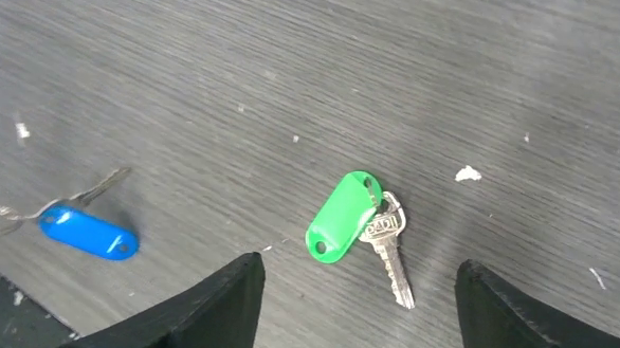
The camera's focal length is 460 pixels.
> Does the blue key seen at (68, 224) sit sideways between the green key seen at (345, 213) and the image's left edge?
yes
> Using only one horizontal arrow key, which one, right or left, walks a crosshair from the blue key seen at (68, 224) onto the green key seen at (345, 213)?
right
